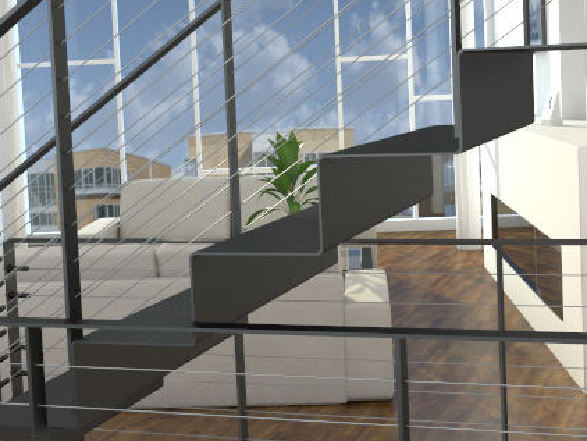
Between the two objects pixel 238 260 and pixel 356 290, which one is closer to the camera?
pixel 238 260

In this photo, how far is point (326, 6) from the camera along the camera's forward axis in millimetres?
8540

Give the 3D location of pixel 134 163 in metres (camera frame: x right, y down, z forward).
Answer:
(-1.13, -0.41, 8.71)

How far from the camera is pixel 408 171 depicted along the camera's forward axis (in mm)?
2722

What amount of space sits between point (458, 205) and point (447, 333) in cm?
570

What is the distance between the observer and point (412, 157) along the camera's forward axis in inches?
109

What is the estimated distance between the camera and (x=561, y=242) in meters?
2.96

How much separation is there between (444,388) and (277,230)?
214 centimetres

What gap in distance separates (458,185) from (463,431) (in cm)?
386

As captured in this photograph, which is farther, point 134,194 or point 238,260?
point 134,194

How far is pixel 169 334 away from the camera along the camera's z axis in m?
2.29

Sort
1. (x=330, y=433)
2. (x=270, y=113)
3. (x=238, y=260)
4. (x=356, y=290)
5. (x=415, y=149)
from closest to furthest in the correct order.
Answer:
(x=415, y=149) < (x=238, y=260) < (x=330, y=433) < (x=356, y=290) < (x=270, y=113)

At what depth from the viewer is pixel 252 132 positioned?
341 inches

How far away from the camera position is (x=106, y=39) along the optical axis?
8.62 meters

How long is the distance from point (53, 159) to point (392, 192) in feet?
21.1

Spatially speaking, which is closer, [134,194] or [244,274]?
[244,274]

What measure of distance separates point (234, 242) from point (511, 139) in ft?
12.0

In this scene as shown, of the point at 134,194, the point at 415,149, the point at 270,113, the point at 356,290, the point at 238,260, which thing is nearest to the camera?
the point at 415,149

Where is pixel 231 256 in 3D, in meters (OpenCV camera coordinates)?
(-0.12, 0.07, 2.37)

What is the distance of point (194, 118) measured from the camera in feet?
28.4

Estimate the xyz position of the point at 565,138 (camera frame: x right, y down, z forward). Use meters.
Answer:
(1.02, -0.31, 4.68)

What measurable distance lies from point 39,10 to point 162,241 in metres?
5.73

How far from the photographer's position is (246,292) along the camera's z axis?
2451 millimetres
